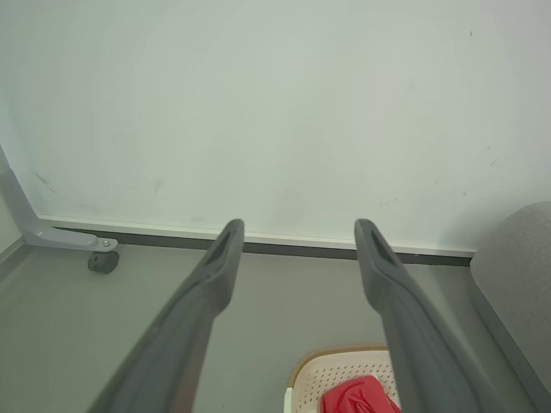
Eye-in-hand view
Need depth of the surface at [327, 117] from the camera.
Along the camera's viewing axis, the surface at [327, 117] is 567 millimetres out.
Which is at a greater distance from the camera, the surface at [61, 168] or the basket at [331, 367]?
Measured from the camera, the farther of the surface at [61, 168] and the basket at [331, 367] is the surface at [61, 168].
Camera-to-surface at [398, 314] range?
The image puts the surface at [398, 314] at a depth of 75 millimetres.
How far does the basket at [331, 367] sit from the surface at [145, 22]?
The surface at [145, 22] and the basket at [331, 367] are 655 millimetres apart.
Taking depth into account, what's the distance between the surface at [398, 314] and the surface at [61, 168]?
Straight-line distance, the surface at [398, 314] to the surface at [61, 168]: 769 millimetres.
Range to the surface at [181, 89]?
The surface at [181, 89] is at a depth of 548 millimetres.
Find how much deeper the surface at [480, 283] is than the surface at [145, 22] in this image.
Relative to the surface at [145, 22], the surface at [480, 283] is further back by 89 millimetres.
